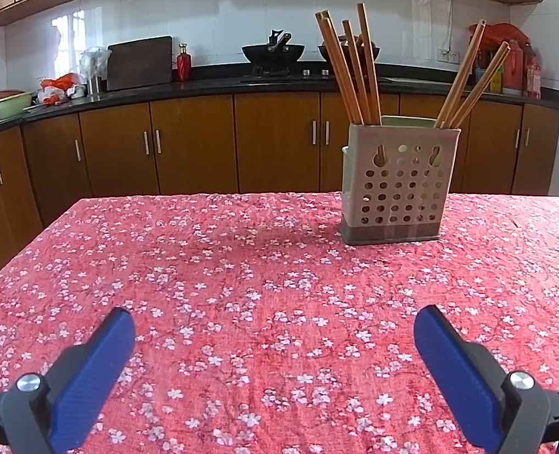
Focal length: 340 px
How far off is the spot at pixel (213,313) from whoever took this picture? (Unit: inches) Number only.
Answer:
11
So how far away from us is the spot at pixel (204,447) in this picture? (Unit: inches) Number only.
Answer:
7
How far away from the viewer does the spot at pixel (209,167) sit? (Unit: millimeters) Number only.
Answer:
1481
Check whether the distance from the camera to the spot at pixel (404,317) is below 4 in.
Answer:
no
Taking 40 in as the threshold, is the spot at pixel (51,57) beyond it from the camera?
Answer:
yes
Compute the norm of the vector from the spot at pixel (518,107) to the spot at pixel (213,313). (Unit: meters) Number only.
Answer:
1.88
